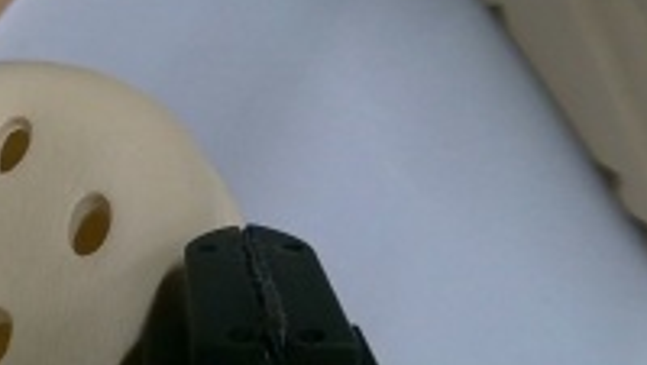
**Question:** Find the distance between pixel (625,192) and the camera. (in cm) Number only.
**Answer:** 18.7

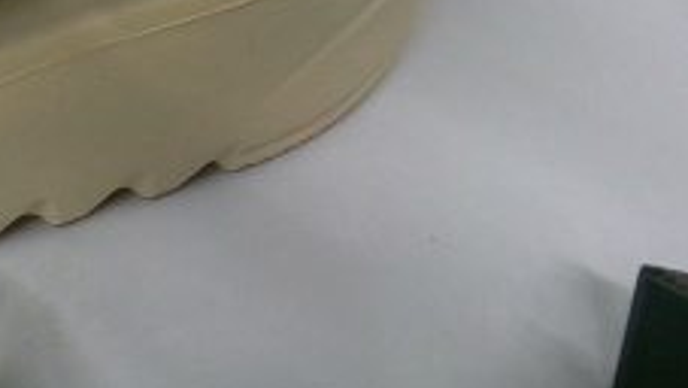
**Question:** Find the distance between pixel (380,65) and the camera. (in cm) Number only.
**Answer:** 12.5

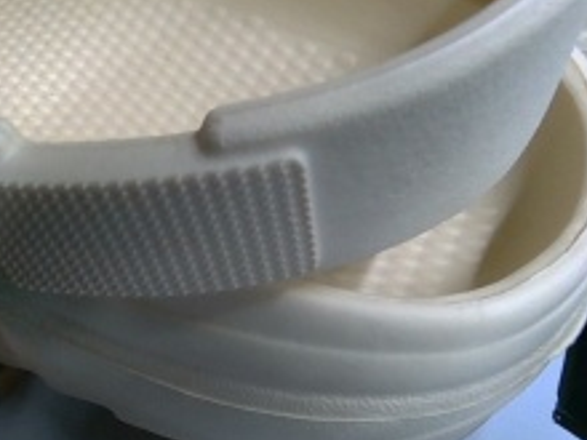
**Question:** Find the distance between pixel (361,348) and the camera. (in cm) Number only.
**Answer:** 6.9

